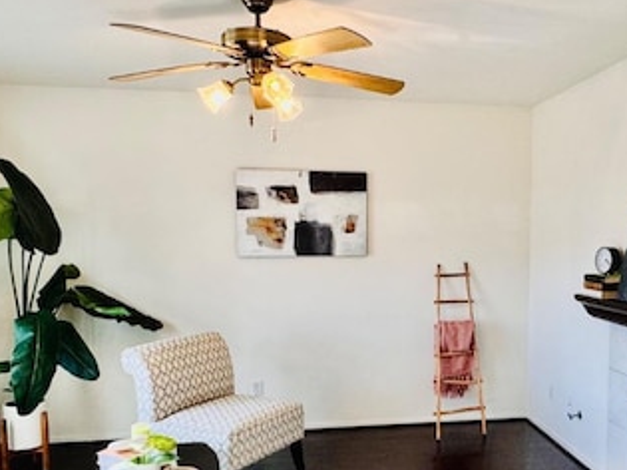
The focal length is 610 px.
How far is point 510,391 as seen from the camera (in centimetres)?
484

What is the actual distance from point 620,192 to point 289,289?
2507 millimetres

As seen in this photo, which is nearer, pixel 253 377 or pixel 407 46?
pixel 407 46

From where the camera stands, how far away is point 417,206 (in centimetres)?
484

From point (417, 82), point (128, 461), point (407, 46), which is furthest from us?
point (417, 82)

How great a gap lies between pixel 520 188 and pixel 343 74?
2.56 meters

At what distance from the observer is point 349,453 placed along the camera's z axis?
4270 millimetres

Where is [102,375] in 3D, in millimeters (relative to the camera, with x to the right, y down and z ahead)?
(-1513, 1051, 4797)

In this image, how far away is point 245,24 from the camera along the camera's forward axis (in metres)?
3.30

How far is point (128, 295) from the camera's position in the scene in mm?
4786

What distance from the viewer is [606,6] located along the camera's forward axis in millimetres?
2704

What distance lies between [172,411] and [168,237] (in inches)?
58.2

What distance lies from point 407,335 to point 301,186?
1.43m

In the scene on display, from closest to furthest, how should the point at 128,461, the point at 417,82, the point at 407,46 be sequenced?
the point at 128,461 < the point at 407,46 < the point at 417,82

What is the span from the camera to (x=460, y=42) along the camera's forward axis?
3.35m

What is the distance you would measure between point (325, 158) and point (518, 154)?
1569 millimetres

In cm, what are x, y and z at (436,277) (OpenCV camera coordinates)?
(100, 35, 482)

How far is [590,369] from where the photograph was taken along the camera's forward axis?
148 inches

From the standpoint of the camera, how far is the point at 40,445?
4221 millimetres

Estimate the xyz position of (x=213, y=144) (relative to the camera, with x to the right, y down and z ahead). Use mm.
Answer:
(-699, -657, 4819)

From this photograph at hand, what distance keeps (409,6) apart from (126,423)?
362 cm

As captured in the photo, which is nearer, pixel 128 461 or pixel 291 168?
pixel 128 461

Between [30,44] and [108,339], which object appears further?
[108,339]
